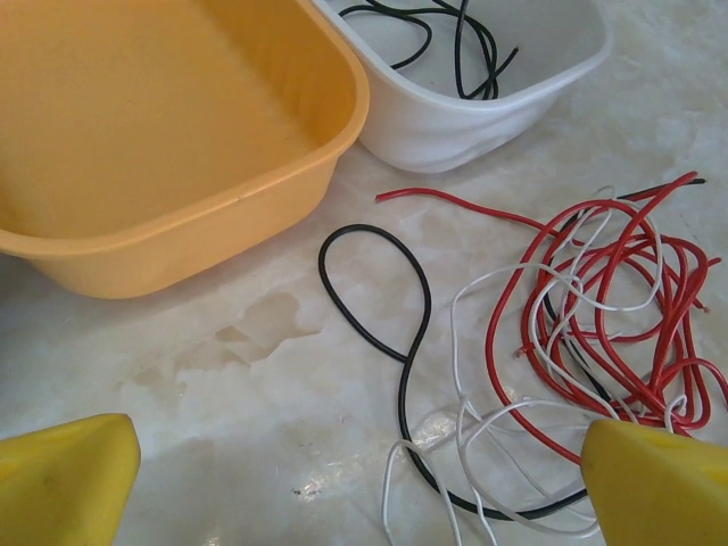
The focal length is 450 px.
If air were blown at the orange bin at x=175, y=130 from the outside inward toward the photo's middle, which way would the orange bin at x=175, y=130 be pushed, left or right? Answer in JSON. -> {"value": "right"}
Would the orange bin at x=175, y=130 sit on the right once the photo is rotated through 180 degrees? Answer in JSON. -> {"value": "yes"}
